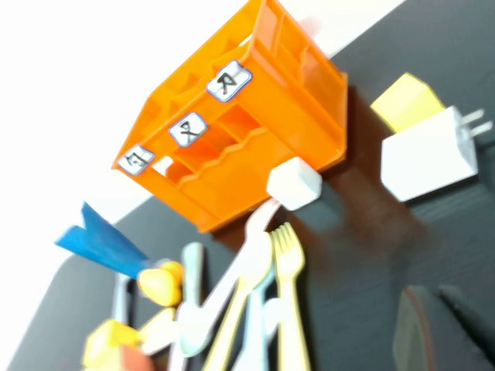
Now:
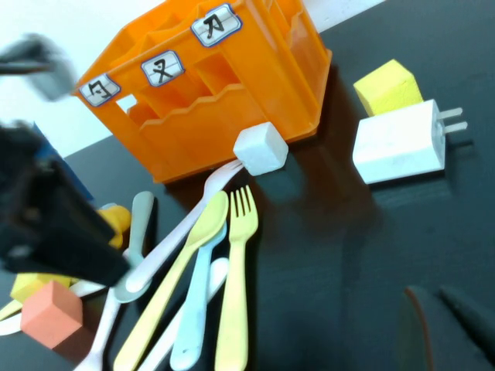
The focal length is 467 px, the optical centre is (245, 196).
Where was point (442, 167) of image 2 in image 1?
[475, 172]
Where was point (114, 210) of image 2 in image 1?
[168, 266]
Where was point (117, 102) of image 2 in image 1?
[154, 167]
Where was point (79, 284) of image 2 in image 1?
[146, 343]
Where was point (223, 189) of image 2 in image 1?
[265, 229]
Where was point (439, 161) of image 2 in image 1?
[470, 167]
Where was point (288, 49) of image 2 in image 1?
[301, 85]
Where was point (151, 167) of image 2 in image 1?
[195, 219]
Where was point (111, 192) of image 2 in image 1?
[164, 248]
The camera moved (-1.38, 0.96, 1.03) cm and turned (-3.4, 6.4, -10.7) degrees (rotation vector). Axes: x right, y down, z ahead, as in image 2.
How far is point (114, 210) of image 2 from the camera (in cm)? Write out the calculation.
Same point in image 1: (168, 266)
Lens distortion: small
With the camera's turn undone = (168, 266) rotated by (3.4, -6.4, 10.7) degrees = (105, 219)
Parallax in x = 105 - 114 = -9 px, too small to triangulate
Depth by eye ≈ 46.5 cm
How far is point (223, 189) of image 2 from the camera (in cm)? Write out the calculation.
Same point in image 1: (265, 229)
Lens distortion: small
With the camera's turn undone = (265, 229) rotated by (3.4, -6.4, 10.7) degrees = (209, 200)
Parallax in x = 209 - 223 = -14 px
Pixels from centre = 209 - 245 = -36 px
Depth = (focal length * move right - pixels from centre * move ahead) / parallax = (467 * (-1.38) - (-36) * 1.03) / (-14) = (-644.46 - (-37.08)) / (-14) = -607.38 / (-14) = 43.4 cm
